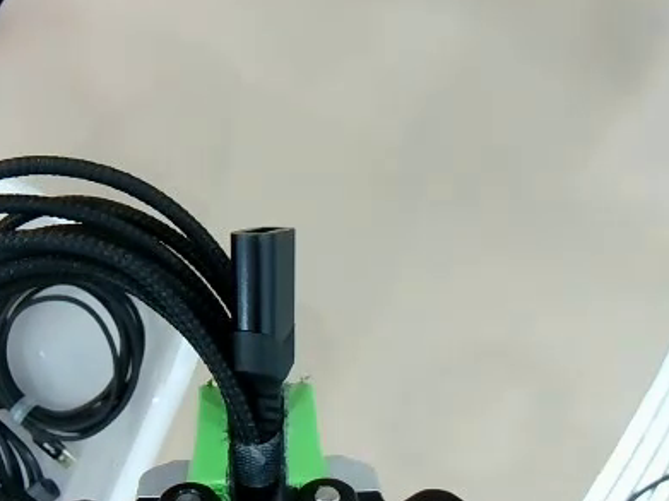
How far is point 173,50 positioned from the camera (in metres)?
0.42

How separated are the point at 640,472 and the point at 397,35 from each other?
1.778 ft

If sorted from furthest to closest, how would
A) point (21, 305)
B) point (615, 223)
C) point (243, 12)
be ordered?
point (615, 223)
point (243, 12)
point (21, 305)

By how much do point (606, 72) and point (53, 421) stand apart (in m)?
0.49

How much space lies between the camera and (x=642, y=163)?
45.9 cm

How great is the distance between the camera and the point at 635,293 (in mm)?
460

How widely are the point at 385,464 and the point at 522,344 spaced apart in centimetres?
13.6

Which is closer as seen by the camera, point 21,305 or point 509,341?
point 21,305

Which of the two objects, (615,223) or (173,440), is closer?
(173,440)

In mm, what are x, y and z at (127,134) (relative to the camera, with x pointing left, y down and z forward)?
(146, -84, 421)

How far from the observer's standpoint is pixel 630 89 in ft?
1.50

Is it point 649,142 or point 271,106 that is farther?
point 649,142

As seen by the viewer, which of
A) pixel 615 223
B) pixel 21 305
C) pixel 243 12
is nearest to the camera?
pixel 21 305

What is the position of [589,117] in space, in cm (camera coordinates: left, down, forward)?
(-20.1, -10.4, 45.3)

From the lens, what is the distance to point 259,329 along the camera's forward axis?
0.408 feet

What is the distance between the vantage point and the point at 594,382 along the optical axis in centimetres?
45.9

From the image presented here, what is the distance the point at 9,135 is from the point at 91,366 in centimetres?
18.3

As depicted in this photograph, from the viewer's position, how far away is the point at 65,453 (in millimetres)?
397

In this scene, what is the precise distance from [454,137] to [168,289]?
351 mm

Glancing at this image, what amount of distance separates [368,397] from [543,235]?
17.7 centimetres

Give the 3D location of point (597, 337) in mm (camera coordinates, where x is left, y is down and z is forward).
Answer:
(-209, 67, 458)

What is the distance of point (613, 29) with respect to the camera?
1.490 feet

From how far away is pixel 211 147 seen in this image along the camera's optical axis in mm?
427
